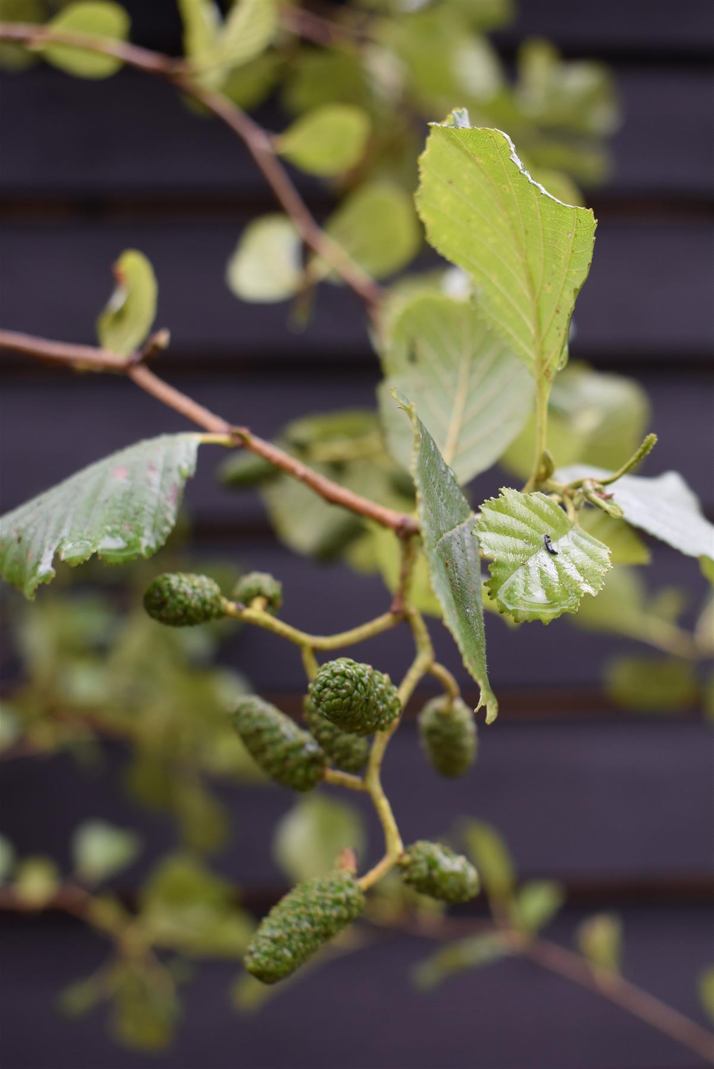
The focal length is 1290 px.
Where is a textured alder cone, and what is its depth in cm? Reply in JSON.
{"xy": [303, 924], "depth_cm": 19.2}
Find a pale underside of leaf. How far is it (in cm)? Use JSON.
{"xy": [452, 553], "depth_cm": 17.6}
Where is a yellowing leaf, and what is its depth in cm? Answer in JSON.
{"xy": [506, 239], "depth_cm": 19.1}
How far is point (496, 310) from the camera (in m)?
0.200
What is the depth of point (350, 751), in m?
0.211
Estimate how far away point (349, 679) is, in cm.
17.6
